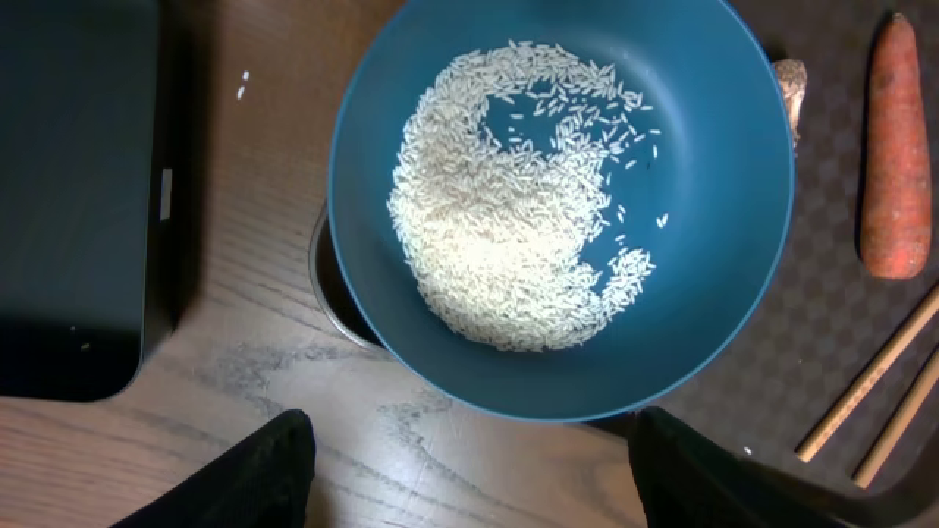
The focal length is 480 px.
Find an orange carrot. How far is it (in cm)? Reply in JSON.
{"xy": [898, 188], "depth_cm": 24.2}
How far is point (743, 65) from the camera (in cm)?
20.5
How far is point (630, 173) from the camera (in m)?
0.245
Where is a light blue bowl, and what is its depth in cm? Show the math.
Pixel: (680, 44)
Edges: (329, 210), (790, 210)
Apparent span = 790 - 329 = 461 px
Actual span ≈ 19.9 cm
Depth = focal length · actual span / apparent span = 480 · 19.9 / 461 = 20.7 cm
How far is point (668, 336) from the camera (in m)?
0.236
